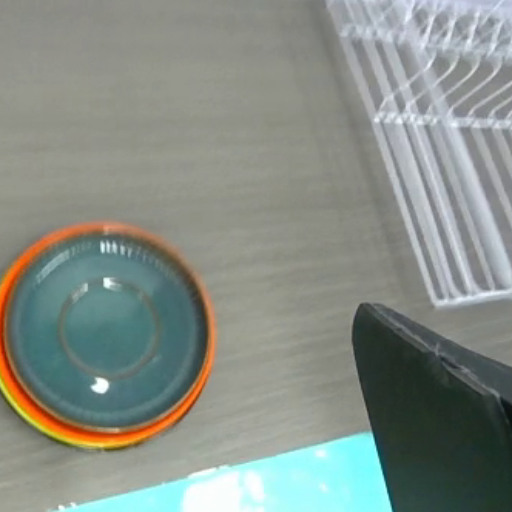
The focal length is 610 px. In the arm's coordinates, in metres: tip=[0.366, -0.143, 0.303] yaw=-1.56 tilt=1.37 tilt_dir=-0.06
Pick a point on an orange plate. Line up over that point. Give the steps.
Orange plate: at (16, 395)
Where the gripper would land: (42, 461)
Gap right in the picture ≈ -0.024 m
Gap up in the picture ≈ 0.034 m
Picture right, in the arm's axes = (cos(yaw), sin(yaw)) = (cos(-1.56), sin(-1.56)) = (0.011, -1.000)
Picture up, in the arm's axes = (-sin(yaw), cos(yaw)) = (1.000, 0.011)
Move = gap right × picture right + gap up × picture up = -0.024 × (0.011, -1.000) + 0.034 × (1.000, 0.011) = (0.034, 0.024) m
New position = tip + move = (0.366, -0.143) + (0.034, 0.024) = (0.400, -0.119) m
Length of the move = √(0.034² + 0.024²) = 0.042 m
Lined up before the move (within 0.02 m)? 0.042 ≥ 0.02, so no
